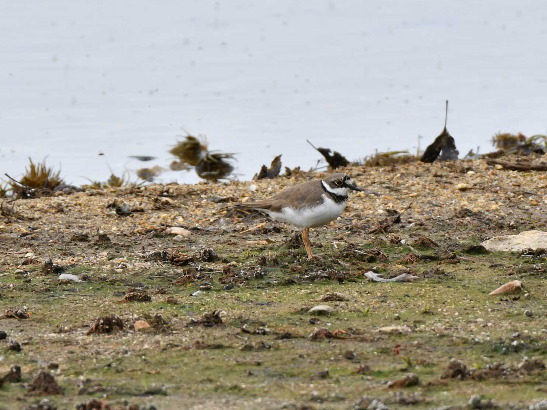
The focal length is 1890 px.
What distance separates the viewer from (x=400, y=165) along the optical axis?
61.3ft

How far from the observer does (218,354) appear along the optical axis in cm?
948

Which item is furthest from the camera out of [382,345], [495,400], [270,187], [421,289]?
[270,187]

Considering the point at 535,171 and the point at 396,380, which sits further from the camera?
the point at 535,171

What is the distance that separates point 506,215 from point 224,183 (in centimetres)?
397

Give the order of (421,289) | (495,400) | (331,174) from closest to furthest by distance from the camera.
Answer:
(495,400) → (421,289) → (331,174)

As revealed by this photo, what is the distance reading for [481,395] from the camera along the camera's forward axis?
8.14m

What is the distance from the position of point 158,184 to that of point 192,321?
8.15 metres

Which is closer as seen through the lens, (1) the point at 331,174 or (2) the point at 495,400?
(2) the point at 495,400

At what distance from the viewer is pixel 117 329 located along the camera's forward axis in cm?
1022

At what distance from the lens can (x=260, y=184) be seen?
705 inches

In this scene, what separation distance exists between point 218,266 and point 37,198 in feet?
16.6

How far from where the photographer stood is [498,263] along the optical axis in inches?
511

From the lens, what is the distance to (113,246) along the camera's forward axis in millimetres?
14432

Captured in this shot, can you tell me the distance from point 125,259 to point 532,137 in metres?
8.39

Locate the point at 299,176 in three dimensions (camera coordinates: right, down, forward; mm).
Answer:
(253, -284, 18482)

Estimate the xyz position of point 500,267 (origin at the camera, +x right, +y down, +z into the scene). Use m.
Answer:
(1.54, 0.42, 12.74)

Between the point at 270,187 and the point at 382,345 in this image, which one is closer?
the point at 382,345

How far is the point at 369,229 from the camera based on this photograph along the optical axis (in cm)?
1501

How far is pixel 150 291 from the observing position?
1192 cm

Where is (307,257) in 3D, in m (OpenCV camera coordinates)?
(0.24, 0.37, 13.41)

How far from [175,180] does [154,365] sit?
35.7 feet

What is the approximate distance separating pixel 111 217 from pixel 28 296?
4.20m
